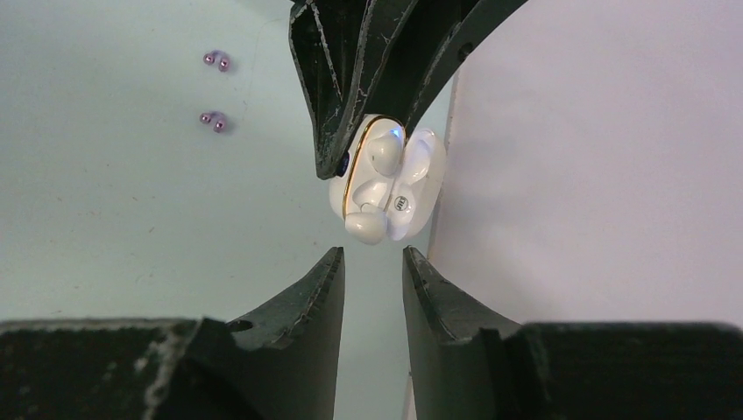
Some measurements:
**Question:** Set the gripper width for the white charging case near (385, 190): how wide is it? A rough figure will do.
**Answer:** 0.04 metres

**Question:** i wonder if the small white earbud near (383, 148) is wider than 0.03 metres
**Answer:** no

